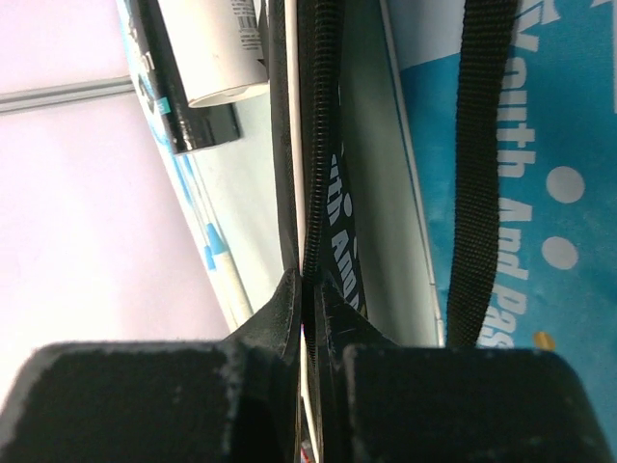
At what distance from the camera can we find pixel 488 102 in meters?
0.13

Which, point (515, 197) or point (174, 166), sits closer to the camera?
point (515, 197)

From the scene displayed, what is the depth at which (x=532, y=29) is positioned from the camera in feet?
0.36

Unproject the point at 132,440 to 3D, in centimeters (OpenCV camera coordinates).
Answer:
(-1.4, 1.6, 2.9)

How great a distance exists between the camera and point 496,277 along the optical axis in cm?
14.8

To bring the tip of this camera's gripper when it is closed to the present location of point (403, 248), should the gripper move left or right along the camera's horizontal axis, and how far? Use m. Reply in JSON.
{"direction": "right", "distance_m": 0.048}

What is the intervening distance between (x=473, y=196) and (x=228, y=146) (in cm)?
32.1

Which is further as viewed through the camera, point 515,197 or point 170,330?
point 170,330

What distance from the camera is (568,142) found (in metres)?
0.11

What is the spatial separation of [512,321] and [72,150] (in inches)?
37.27

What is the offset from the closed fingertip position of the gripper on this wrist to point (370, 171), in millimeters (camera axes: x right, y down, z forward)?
(31, -49, 44)

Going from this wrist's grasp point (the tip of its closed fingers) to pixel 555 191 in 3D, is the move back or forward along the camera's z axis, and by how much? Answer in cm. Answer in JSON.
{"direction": "back", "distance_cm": 3.2}

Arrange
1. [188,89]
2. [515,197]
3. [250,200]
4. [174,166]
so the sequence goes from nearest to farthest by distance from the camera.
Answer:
[515,197] → [188,89] → [250,200] → [174,166]

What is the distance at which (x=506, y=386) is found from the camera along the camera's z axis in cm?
3.2

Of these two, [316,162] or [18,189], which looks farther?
[18,189]

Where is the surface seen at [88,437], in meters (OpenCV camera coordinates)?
(-0.018, 0.016, 0.030)

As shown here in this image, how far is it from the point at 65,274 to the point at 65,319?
0.09 m

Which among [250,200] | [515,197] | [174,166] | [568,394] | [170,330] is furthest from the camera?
[170,330]

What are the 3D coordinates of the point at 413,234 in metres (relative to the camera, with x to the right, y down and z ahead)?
(0.049, 0.000, 0.183)

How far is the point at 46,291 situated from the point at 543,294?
90.0cm

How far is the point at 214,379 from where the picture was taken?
0.03 meters

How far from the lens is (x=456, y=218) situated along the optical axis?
15.4cm

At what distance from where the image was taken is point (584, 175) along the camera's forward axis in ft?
0.36

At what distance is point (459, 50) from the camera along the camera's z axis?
0.13m

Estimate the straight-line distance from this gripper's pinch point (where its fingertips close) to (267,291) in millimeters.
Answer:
333

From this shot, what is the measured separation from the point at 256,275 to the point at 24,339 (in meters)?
0.58

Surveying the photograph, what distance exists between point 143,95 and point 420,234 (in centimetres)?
76.3
